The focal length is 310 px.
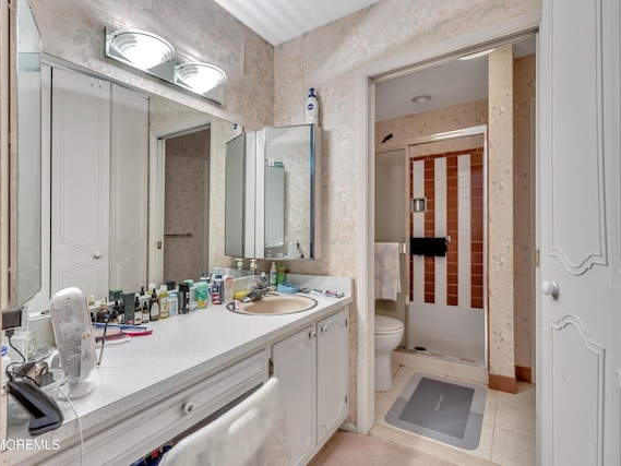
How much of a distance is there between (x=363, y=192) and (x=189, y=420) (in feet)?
4.49

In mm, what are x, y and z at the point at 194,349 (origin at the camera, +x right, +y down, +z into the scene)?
(-373, 375, 983)

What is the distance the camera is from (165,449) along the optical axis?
3.11ft

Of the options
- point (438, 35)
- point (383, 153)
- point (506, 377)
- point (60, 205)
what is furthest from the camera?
point (383, 153)

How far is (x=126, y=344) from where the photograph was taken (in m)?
1.03

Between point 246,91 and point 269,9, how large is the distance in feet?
1.53

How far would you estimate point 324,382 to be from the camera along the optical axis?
1.58 metres

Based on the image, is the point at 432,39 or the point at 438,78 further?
the point at 438,78

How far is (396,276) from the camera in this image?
283 centimetres

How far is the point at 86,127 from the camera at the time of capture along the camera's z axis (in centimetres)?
118

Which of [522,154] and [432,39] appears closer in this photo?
[432,39]

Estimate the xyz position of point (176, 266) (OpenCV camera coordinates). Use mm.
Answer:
(-674, 169, 1528)

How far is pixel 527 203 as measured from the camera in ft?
7.86

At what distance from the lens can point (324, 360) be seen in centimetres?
158

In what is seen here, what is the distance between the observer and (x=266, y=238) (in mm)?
1993

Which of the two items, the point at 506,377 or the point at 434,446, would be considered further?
the point at 506,377

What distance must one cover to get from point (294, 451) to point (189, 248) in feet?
3.48

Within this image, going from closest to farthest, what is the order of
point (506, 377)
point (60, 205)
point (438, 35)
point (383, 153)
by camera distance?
1. point (60, 205)
2. point (438, 35)
3. point (506, 377)
4. point (383, 153)

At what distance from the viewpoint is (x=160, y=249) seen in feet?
4.76

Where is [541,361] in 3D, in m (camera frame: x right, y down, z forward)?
(0.95, 0.53, 1.32)

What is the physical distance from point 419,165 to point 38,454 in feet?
11.5

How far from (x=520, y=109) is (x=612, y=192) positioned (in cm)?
219

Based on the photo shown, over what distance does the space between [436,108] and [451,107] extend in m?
0.14
